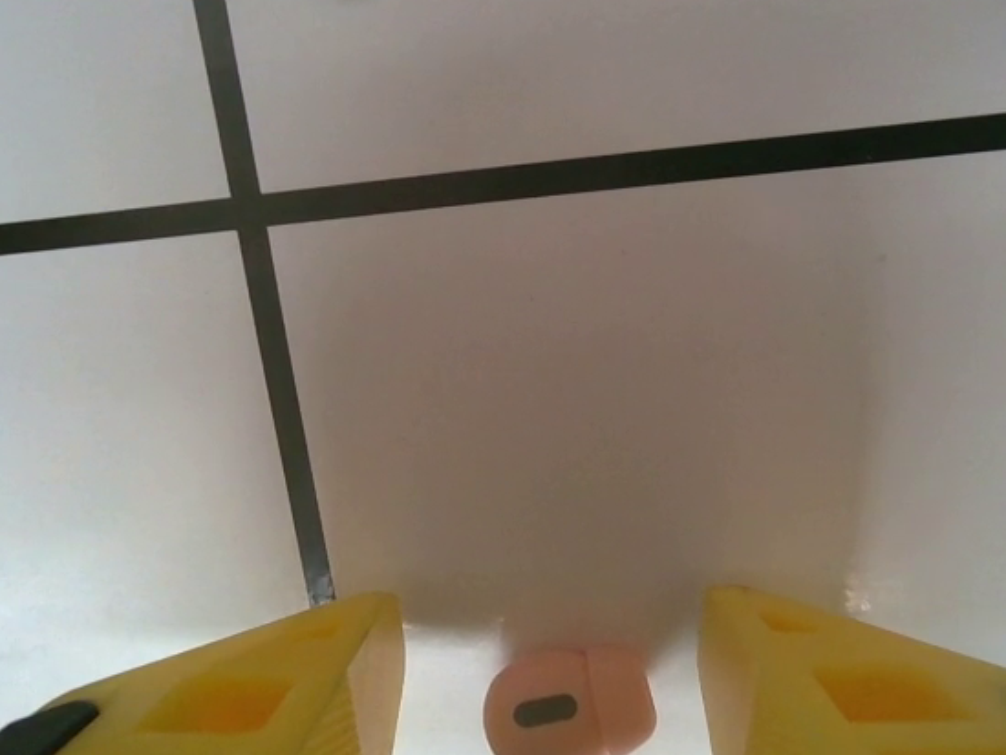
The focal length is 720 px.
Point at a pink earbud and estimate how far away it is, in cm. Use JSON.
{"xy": [564, 710], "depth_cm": 9.5}
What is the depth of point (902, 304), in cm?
8.4
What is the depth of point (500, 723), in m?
0.10
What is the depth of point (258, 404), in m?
0.10
